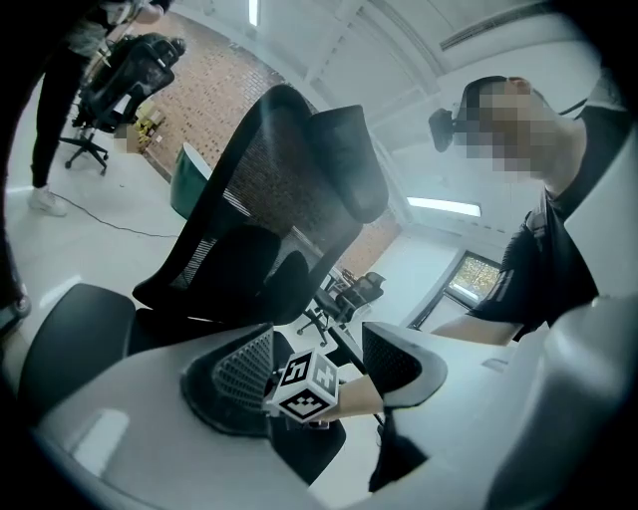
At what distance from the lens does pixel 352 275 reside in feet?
10.215

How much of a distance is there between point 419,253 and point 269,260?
308.8 cm

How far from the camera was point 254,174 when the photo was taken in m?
0.255

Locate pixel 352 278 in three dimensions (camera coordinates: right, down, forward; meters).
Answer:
(0.668, 0.512, 3.030)

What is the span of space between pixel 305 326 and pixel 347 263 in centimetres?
166.8

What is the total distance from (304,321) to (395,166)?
9.388ft

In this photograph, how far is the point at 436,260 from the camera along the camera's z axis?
2.303 m

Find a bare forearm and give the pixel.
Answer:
[364, 396]

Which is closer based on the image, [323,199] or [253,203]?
[253,203]

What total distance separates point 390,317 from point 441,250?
153.5 cm

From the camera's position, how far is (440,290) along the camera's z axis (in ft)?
7.049

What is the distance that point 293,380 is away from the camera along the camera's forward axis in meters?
0.174

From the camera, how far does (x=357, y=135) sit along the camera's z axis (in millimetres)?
316

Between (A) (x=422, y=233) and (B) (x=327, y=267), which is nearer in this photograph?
(B) (x=327, y=267)

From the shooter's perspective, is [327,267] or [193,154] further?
[193,154]

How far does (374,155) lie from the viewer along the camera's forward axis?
0.394 metres

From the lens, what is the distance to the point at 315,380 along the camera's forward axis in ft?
0.547

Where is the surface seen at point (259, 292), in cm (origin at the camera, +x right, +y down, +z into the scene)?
(-16.1, 10.4, 38.0)
